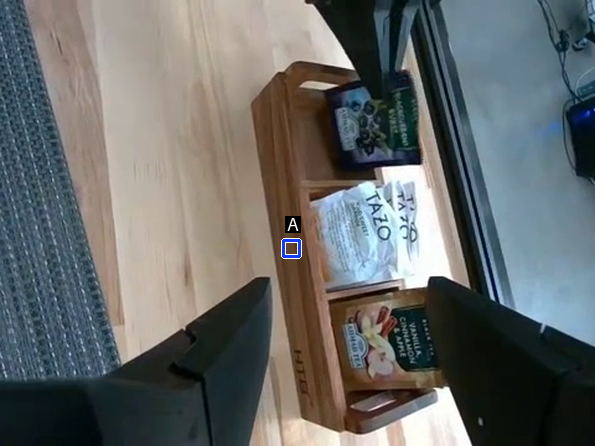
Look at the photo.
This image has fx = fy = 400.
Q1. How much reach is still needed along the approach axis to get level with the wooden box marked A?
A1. Close to 16.2 cm.

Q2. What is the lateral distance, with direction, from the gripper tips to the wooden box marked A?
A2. Probably 3.0 cm left.

